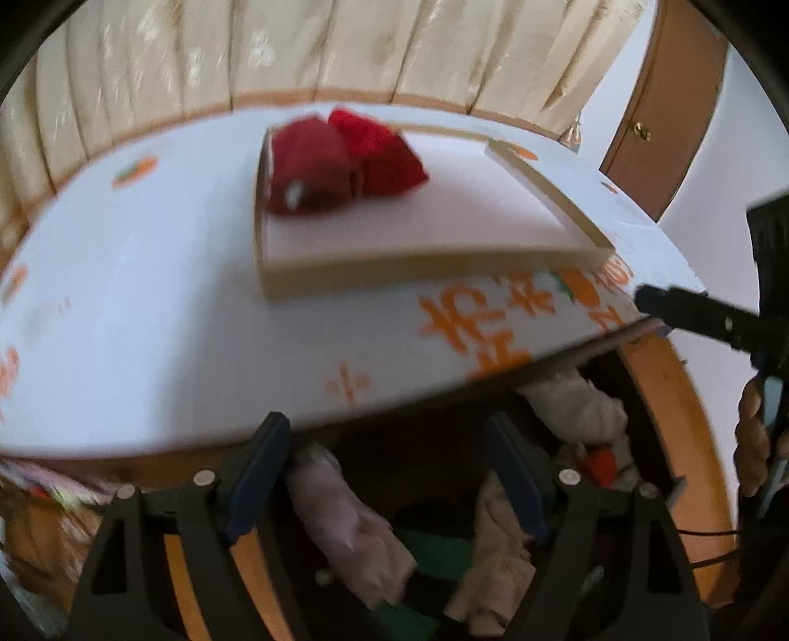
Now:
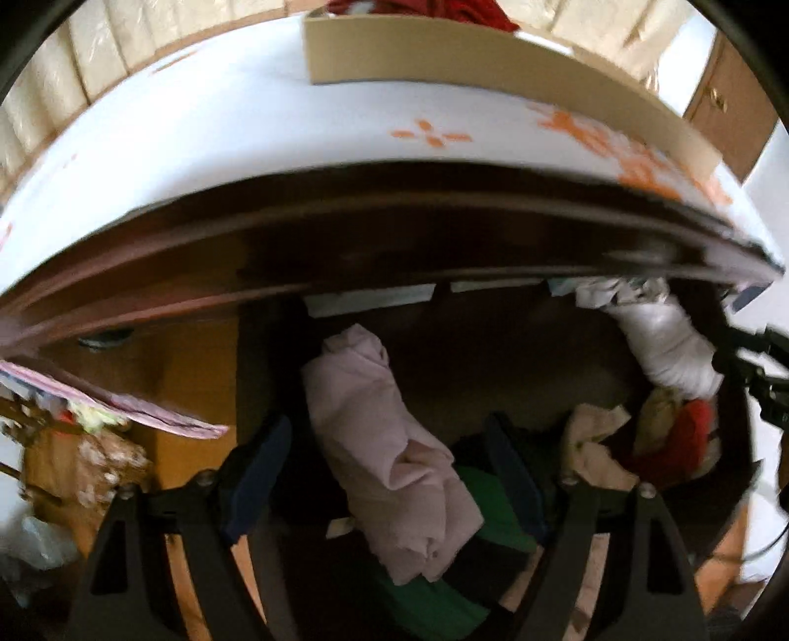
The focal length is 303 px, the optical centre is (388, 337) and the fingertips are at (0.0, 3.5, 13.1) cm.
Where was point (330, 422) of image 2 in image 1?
[312, 515]
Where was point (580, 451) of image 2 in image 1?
[488, 509]
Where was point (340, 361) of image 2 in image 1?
[307, 472]
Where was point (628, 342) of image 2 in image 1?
[535, 412]
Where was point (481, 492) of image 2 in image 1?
[417, 544]
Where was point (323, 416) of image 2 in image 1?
[302, 509]
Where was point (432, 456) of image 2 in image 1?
[378, 528]
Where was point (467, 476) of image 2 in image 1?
[405, 535]
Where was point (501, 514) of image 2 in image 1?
[433, 556]
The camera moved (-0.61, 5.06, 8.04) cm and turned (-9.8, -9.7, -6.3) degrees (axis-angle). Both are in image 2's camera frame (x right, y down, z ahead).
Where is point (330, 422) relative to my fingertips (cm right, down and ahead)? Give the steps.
Same point in image 1: (312, 515)
Lens distortion: too large to triangulate
Depth ≈ 13.9 cm
Right of the camera ≈ -2.7 cm
Down from the camera ≈ 4.1 cm
Offset = (right, down, depth) - fingertips = (-2.7, 4.1, 13.9) - (0.0, 3.5, 13.1) = (-2.7, 0.6, 0.8) cm
Between the fingers? maybe
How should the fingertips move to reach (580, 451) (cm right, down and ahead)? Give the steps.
Same point in image 1: (488, 509)
Lens distortion: too large to triangulate
Depth ≈ 16.7 cm
Right of the camera ≈ 13.2 cm
Down from the camera ≈ 7.9 cm
Offset = (right, down, depth) - fingertips = (13.2, 7.9, 16.7) - (0.0, 3.5, 13.1) = (13.2, 4.4, 3.6) cm
Between the fingers? no
